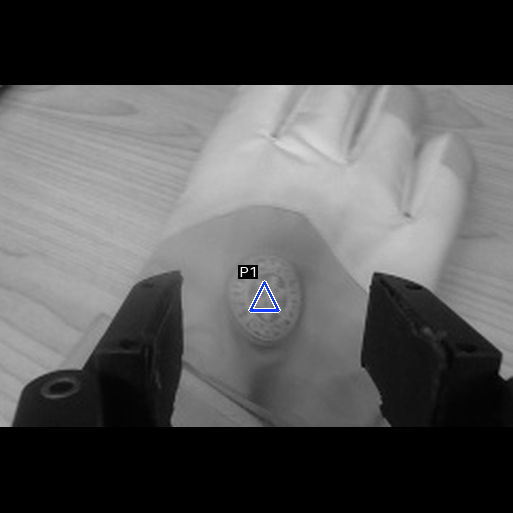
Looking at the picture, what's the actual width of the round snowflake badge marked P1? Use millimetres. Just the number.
22

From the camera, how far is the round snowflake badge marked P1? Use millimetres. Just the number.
138

